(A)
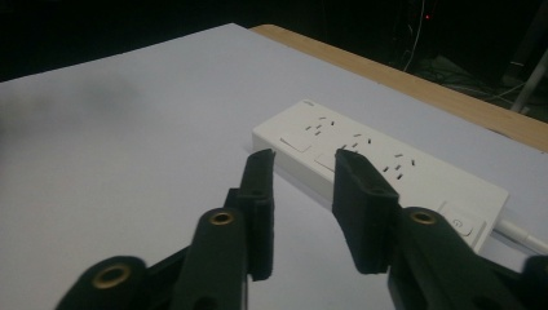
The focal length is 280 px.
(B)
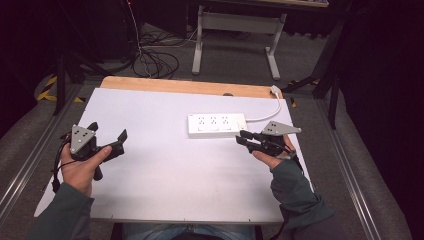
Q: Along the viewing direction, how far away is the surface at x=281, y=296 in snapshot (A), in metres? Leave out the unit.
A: 0.189
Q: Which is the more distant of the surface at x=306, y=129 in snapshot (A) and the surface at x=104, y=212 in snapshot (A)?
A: surface at x=306, y=129 in snapshot (A)
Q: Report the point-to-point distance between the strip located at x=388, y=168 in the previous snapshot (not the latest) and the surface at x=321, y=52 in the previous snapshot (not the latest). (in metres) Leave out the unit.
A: 0.380
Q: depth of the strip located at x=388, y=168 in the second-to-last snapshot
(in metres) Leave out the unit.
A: 0.242
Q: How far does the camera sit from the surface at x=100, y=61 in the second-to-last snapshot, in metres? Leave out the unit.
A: 0.501
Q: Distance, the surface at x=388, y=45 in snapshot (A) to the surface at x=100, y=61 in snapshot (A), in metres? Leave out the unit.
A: 1.610
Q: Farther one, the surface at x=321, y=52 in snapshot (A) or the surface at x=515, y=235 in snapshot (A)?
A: surface at x=321, y=52 in snapshot (A)
